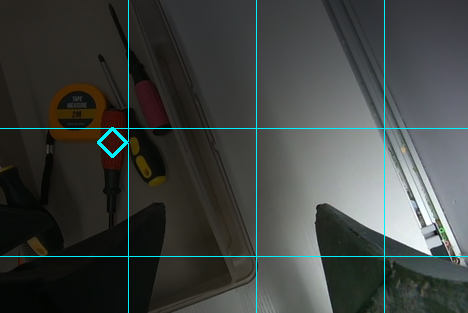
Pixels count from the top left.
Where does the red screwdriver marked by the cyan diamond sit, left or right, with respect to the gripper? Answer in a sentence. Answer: I'd say left.
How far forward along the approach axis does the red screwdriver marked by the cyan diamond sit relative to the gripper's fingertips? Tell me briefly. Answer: 124 millimeters in the pointing direction.
